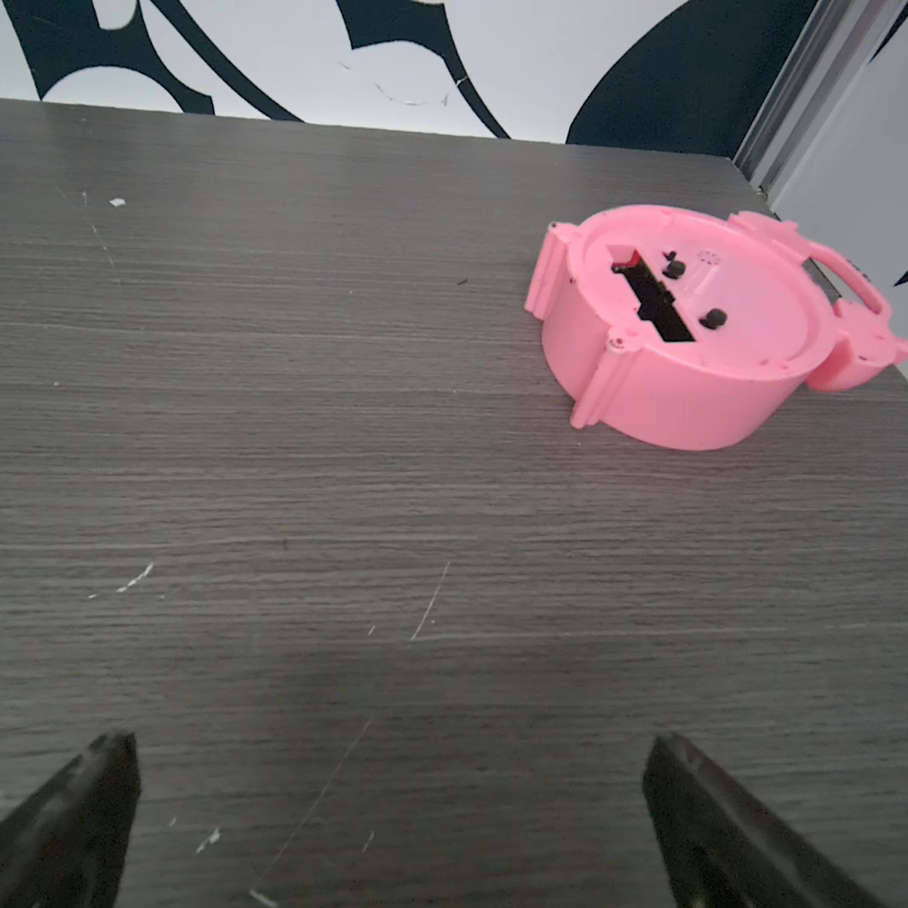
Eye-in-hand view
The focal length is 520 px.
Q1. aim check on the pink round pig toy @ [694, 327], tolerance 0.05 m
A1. no

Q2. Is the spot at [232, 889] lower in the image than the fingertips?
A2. yes

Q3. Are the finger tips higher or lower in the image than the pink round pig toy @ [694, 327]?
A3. lower

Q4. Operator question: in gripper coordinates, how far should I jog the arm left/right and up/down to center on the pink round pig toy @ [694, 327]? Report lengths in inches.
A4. 3.8 right, 1.8 up

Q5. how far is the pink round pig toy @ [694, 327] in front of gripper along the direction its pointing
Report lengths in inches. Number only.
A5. 5.0

